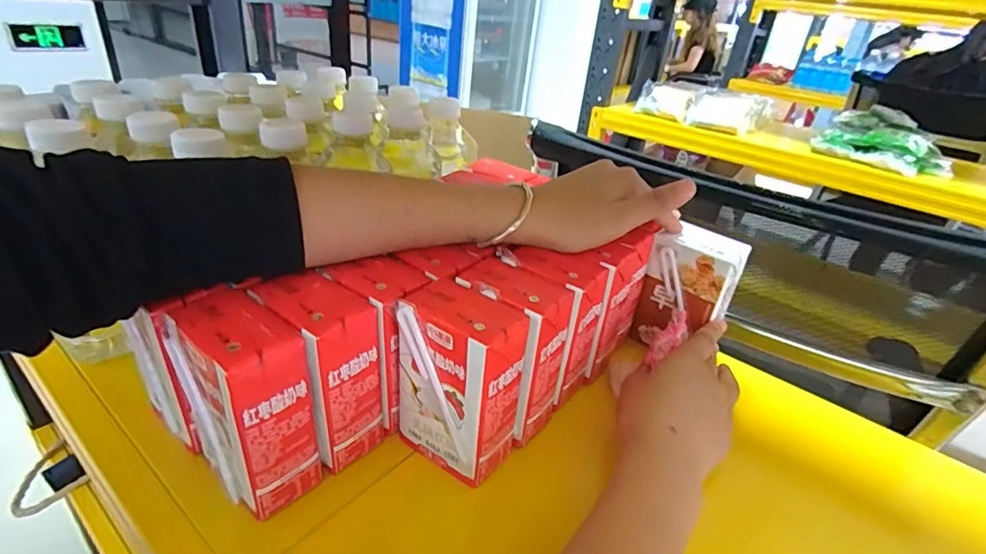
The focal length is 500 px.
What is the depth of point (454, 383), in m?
0.28
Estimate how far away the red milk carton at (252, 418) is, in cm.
27.4
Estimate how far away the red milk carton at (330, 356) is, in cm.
30.2
